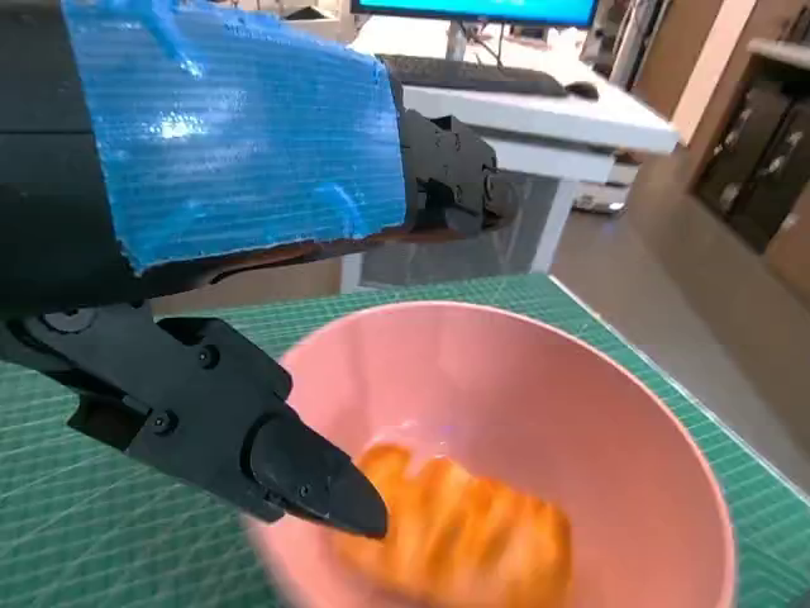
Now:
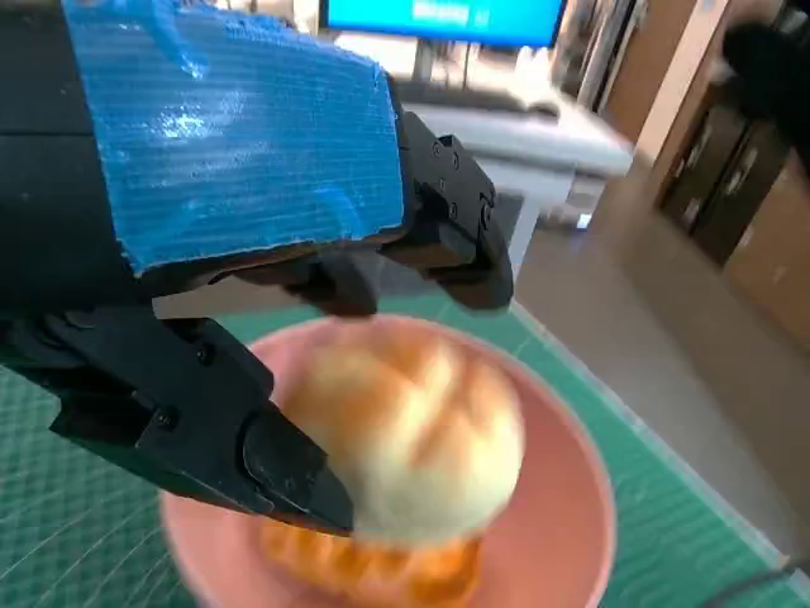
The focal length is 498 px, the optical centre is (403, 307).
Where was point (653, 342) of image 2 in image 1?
[692, 330]
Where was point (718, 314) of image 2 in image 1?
[759, 301]
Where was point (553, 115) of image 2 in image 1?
[590, 96]
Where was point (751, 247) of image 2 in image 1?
[795, 231]
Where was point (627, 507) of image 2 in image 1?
hidden
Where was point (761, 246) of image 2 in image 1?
[806, 229]
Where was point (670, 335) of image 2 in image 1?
[709, 322]
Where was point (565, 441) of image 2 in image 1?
[662, 429]
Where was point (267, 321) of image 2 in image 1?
[317, 307]
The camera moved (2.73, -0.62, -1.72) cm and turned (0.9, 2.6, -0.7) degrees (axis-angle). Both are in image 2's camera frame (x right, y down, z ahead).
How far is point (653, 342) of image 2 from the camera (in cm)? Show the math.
In image 1: (692, 330)
Lens distortion: small
Corrected for the turn = (692, 330) rotated by (-0.9, -2.6, 0.7) degrees = (662, 340)
Shift in x = 662 - 653 = 9 px, too small to triangulate
Estimated depth ≈ 183.6 cm
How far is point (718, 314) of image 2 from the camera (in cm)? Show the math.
In image 1: (759, 301)
Lens distortion: small
Corrected for the turn = (759, 301) rotated by (-0.9, -2.6, 0.7) degrees = (726, 313)
Shift in x = 726 - 718 = 8 px, too small to triangulate
Estimated depth ≈ 210.2 cm
